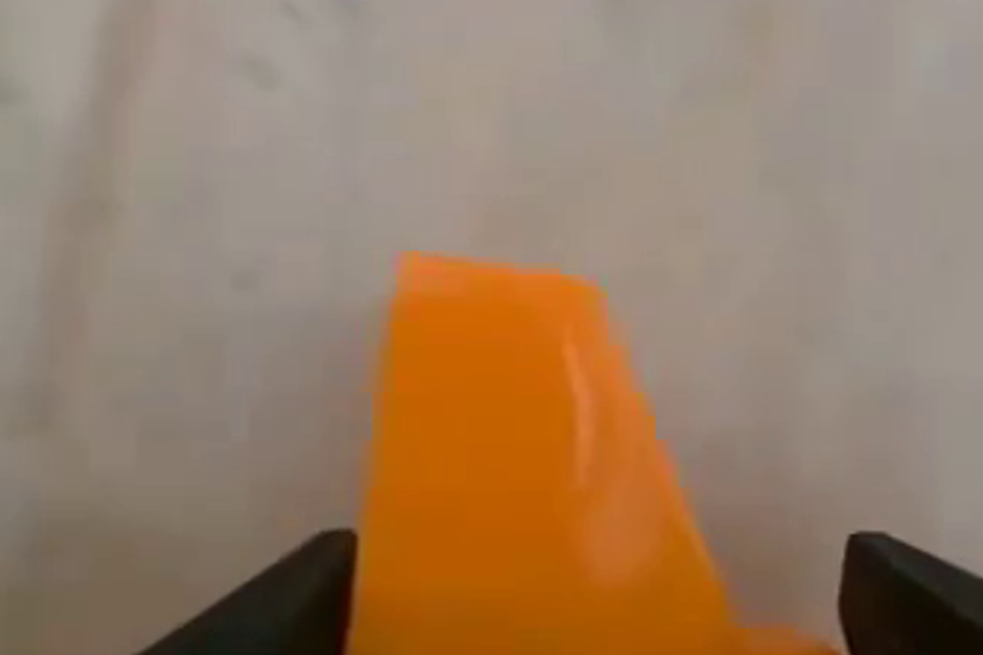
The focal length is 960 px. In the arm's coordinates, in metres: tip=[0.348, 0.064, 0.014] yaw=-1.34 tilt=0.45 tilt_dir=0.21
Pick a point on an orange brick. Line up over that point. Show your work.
Orange brick: at (529, 609)
Spot straight below the gripper: (611, 573)
Gap right in the image ≈ -0.010 m
Gap up in the image ≈ -0.002 m
Image right, in the arm's axes = (cos(yaw), sin(yaw)) = (cos(-1.34), sin(-1.34)) = (0.229, -0.973)
Image up, in the arm's axes = (-sin(yaw), cos(yaw)) = (0.973, 0.229)
Move = gap right × image right + gap up × image up = -0.010 × (0.229, -0.973) + (-0.002) × (0.973, 0.229) = (-0.004, 0.009) m
Target = tip + move = (0.348, 0.064) + (-0.004, 0.009) = (0.344, 0.073) m
Length of the move = √((-0.004)² + 0.009²) = 0.010 m
Lined up to begin with (within 0.02 m)? 0.010 < 0.02, so yes
